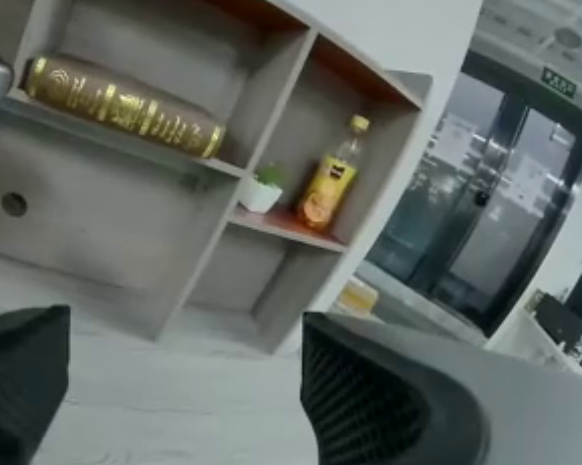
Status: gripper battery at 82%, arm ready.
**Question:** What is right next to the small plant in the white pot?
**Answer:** A bottle of orange-coloured drink is next to the potted plant.

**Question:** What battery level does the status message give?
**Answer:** 82%

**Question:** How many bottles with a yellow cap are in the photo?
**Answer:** There is one bottle with a yellow cap.

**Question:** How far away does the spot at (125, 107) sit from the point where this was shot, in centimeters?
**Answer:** Around 25.4 centimeters.

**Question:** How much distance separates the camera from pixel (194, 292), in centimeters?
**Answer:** Around 62.7 centimeters.

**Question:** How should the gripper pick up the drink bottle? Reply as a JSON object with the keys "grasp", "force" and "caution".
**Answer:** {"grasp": "close the fingers around the sides of the bottle's body", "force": "firm but gentle, so the plastic is not crushed", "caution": "keep it upright and avoid knocking the small plant beside it"}

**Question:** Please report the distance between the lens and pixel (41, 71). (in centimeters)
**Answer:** Around 19.4 centimeters.

